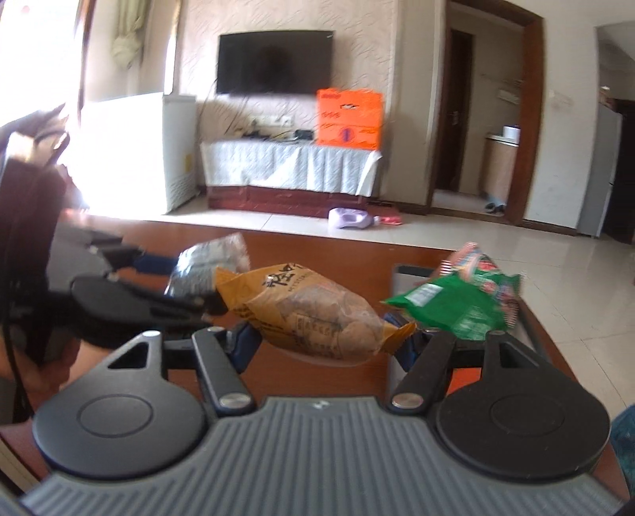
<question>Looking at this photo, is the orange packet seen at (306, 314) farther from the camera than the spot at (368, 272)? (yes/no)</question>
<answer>No</answer>
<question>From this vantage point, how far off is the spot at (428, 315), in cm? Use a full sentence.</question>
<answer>The camera sees the spot at (428, 315) at a depth of 25.6 cm.</answer>
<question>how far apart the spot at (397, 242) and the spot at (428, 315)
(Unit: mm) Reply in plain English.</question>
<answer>Straight-line distance, the spot at (397, 242) to the spot at (428, 315): 1566 mm.</answer>
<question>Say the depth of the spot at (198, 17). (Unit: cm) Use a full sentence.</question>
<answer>Seen from the camera, the spot at (198, 17) lies at a depth of 180.1 cm.</answer>
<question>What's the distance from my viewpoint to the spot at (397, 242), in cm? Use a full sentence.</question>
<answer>The estimated depth of the spot at (397, 242) from the camera is 177.8 cm.</answer>
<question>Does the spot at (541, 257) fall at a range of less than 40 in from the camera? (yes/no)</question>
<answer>No</answer>
